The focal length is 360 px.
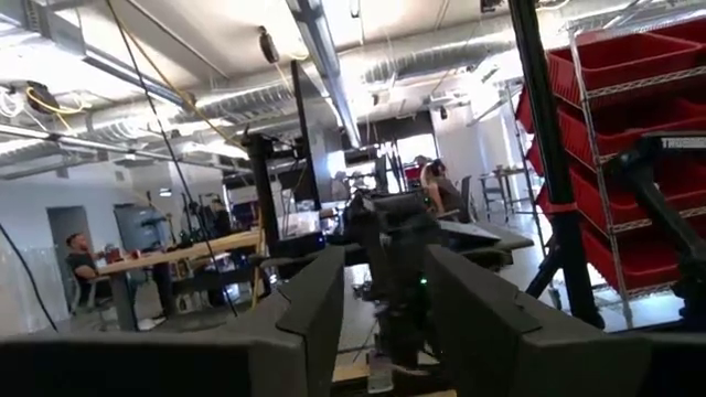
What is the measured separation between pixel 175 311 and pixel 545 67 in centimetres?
356.7

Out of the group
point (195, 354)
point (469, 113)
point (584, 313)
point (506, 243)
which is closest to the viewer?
point (195, 354)

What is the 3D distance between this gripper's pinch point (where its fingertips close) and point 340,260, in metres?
0.020

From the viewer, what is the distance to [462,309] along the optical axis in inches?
3.16

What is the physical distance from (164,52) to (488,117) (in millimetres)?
4465

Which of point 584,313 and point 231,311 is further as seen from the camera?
point 231,311

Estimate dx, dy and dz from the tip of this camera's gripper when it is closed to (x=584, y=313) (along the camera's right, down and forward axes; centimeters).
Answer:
(43.7, 20.0, 58.3)

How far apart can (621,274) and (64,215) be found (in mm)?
6015

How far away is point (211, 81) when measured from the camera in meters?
4.513

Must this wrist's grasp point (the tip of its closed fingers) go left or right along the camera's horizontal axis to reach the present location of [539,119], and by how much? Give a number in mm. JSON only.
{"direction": "right", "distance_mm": 346}

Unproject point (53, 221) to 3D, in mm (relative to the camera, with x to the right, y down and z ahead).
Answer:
(-4001, 253, 4674)

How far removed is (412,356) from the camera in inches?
27.83

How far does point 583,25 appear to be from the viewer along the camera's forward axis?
3.747 m

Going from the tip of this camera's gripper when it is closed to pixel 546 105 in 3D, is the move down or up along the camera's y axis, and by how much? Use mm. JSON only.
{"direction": "up", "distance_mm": 204}

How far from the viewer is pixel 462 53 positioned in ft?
14.002

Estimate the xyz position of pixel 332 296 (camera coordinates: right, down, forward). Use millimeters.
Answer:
(-5, 21, 81)

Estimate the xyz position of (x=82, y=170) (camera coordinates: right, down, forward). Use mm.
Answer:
(-3860, -446, 4985)

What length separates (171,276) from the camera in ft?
10.509

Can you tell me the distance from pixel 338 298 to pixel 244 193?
5314 millimetres

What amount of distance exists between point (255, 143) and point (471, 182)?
16.170ft

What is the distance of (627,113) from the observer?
6.102 feet

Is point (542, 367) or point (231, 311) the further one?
point (231, 311)

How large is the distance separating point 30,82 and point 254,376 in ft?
16.615

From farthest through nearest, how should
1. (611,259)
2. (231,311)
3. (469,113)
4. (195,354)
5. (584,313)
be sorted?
(469,113), (231,311), (611,259), (584,313), (195,354)

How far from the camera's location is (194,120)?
480.6 cm

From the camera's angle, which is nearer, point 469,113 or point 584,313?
point 584,313

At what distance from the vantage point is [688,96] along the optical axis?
184.5cm
